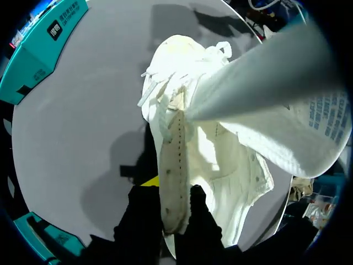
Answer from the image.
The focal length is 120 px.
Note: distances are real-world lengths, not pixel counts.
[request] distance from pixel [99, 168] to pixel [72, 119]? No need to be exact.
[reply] 9 centimetres
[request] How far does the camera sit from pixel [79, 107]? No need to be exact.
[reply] 14 centimetres
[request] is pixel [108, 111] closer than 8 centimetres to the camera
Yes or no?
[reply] no
